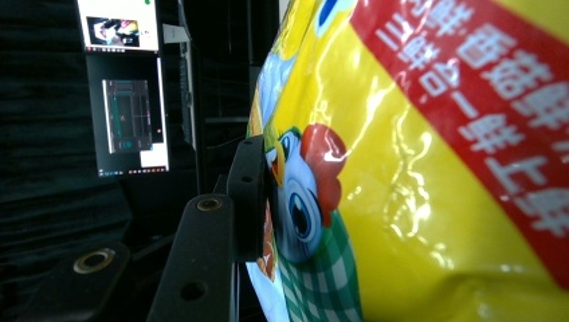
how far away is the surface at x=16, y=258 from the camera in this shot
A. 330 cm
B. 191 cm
B
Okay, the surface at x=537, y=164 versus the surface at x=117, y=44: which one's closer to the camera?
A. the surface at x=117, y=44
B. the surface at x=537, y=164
B
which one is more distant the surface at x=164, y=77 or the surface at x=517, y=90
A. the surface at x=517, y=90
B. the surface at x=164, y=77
B
